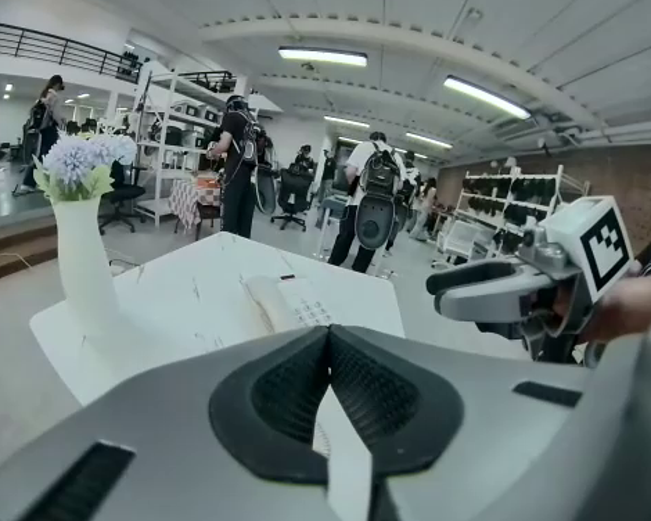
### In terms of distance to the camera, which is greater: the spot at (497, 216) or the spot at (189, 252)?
Of the spot at (497, 216) and the spot at (189, 252), the camera is farther from the spot at (497, 216).

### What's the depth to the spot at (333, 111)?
Measured from the camera, the spot at (333, 111) is 4.20 meters away.

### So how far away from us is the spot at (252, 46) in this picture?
Along the camera's viewing axis, the spot at (252, 46) is 2.21 meters out.

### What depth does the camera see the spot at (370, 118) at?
The estimated depth of the spot at (370, 118) from the camera is 4.20 meters.

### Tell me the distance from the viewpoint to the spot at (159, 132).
The distance between the camera and the spot at (159, 132) comes out to 1.87 meters.

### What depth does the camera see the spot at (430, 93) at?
The spot at (430, 93) has a depth from the camera of 2.73 meters.

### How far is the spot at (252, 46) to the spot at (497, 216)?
The 3D distance between the spot at (252, 46) and the spot at (497, 216) comes to 5.02 meters.

